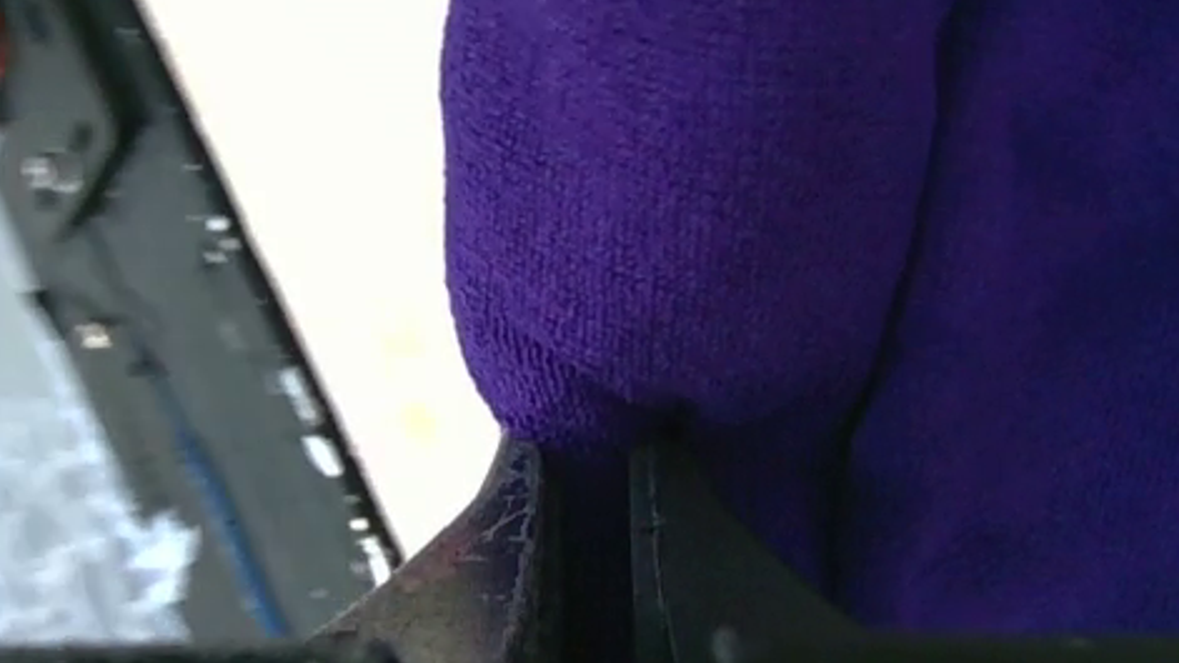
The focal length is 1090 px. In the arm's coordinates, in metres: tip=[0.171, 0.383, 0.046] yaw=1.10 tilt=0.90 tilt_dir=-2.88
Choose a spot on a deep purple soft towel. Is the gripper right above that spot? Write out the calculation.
Deep purple soft towel: pixel (1077, 78)
Where the gripper would land: (719, 389)
Gap right in the image ≈ 0.050 m
Gap up in the image ≈ 0.050 m
Image right, in the arm's axes = (cos(yaw), sin(yaw)) = (cos(1.10), sin(1.10)) = (0.454, 0.891)
Image up, in the arm's axes = (-sin(yaw), cos(yaw)) = (-0.891, 0.454)
Move = gap right · image right + gap up · image up = 0.050 · (0.454, 0.891) + 0.050 · (-0.891, 0.454) = (-0.022, 0.067) m
New position = tip + move = (0.171, 0.383) + (-0.022, 0.067) = (0.149, 0.450) m
Distance to move = √((-0.022)² + 0.067²) = 0.071 m
Lined up (within 0.02 m)? 0.071 ≥ 0.02, so no
